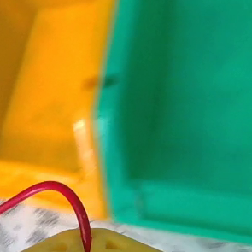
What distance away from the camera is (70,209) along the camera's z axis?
0.20 metres

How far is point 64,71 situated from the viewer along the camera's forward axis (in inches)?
9.96

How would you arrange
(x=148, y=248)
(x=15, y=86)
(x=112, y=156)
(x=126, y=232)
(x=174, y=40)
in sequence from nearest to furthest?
(x=148, y=248) < (x=112, y=156) < (x=126, y=232) < (x=174, y=40) < (x=15, y=86)

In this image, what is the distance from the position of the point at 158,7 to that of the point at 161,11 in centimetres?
1.1

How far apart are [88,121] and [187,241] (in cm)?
9.5

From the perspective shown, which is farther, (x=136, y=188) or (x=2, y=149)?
(x=2, y=149)

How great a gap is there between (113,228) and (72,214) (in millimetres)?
29

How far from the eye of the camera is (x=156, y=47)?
0.686 feet

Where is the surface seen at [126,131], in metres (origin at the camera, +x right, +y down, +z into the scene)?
(0.000, 0.003, 0.162)

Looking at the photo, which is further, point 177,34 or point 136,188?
point 177,34

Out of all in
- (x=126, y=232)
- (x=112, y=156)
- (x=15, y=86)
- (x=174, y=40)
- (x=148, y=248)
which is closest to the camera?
(x=148, y=248)

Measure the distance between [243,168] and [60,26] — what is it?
17.7 cm

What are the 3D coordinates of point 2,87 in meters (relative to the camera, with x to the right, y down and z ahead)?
(-0.096, -0.030, 0.249)

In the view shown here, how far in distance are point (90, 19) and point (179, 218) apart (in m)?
0.17

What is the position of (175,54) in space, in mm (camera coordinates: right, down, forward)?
(33, -49, 231)

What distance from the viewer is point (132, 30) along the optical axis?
16.1 cm

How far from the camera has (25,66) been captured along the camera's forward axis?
0.27 m

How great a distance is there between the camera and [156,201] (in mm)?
161

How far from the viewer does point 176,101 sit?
0.719 feet

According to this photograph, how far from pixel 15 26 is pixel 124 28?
13.9 cm

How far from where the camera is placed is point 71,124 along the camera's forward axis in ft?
0.77

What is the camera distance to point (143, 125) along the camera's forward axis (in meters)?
0.20

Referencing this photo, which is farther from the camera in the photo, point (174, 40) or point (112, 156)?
point (174, 40)
